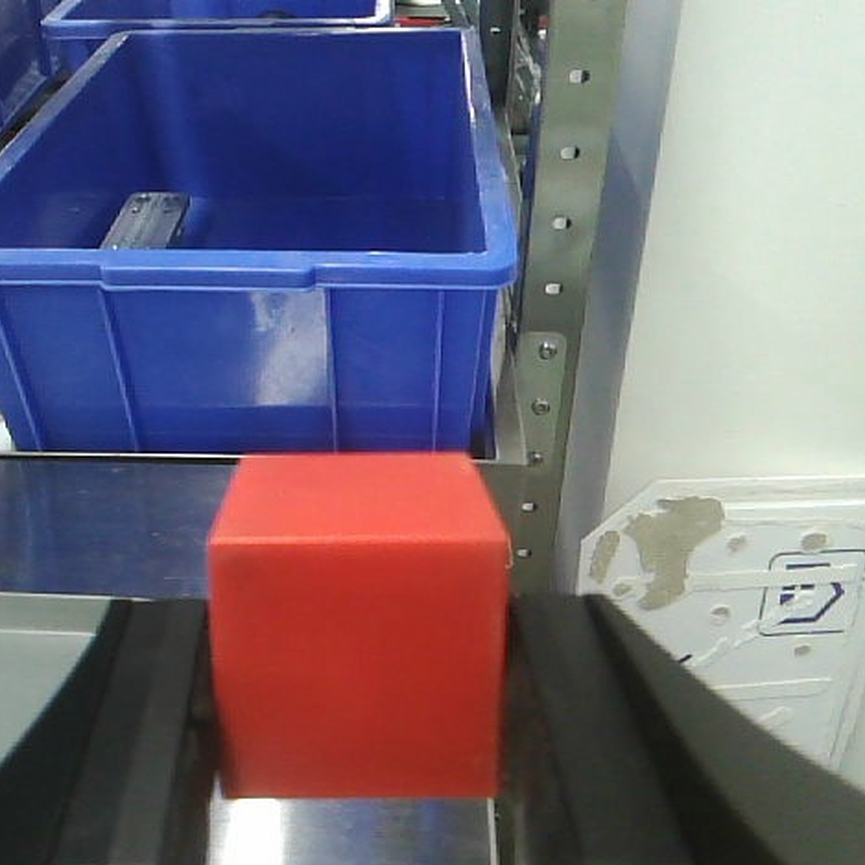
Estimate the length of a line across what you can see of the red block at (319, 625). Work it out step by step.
True size ≈ 3.2 cm
Edges: (211, 625), (504, 625)
Size in pixels = 504 - 211 = 293 px
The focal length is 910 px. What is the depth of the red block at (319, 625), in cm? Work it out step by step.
Depth = focal length · true size / size in pixels = 910 · 3.2 / 293 = 9.9 cm
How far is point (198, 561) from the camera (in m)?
0.502
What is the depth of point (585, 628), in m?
0.102
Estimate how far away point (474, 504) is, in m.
0.104
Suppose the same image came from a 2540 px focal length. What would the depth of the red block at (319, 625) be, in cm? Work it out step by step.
Depth = focal length · true size / size in pixels = 2540 · 3.2 / 293 = 27.7 cm
